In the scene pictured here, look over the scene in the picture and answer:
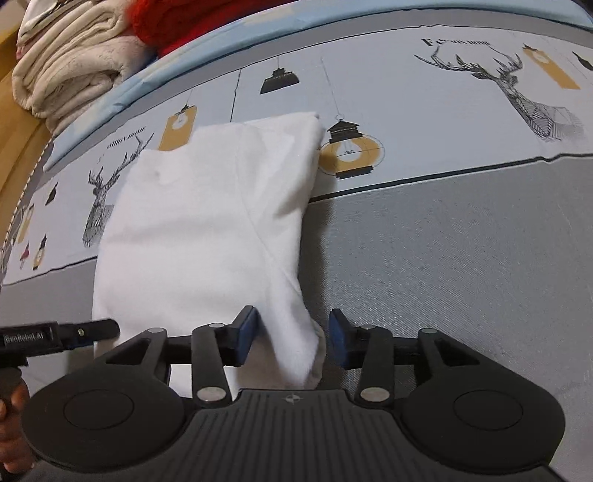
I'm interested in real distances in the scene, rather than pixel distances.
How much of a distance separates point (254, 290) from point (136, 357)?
0.085 metres

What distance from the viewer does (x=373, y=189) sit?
0.227m

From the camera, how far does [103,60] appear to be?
1.644 feet

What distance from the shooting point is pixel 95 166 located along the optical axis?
44.3 cm

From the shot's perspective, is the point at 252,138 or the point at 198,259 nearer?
the point at 198,259

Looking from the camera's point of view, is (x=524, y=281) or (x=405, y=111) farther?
(x=405, y=111)

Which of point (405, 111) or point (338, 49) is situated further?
point (338, 49)

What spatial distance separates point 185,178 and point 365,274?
0.171 meters

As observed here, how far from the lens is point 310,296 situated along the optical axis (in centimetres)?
20.5

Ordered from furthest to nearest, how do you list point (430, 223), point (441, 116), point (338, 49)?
point (338, 49), point (441, 116), point (430, 223)

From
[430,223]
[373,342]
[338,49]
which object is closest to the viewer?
[373,342]

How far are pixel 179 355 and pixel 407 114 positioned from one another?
29.2 cm

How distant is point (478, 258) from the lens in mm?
174

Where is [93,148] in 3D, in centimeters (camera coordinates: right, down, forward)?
(-47.6, -24.1, 49.8)

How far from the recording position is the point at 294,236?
0.162m

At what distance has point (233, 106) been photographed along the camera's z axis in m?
0.353

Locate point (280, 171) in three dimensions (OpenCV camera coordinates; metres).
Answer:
(-0.009, -0.053, 0.182)

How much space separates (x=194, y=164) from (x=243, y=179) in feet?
0.239

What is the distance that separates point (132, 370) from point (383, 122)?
0.289m

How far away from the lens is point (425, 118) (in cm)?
24.1

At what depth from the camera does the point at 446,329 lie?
0.164 m

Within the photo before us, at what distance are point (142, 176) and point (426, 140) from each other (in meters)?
0.292

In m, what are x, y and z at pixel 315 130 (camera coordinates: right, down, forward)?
(0.015, -0.087, 0.190)
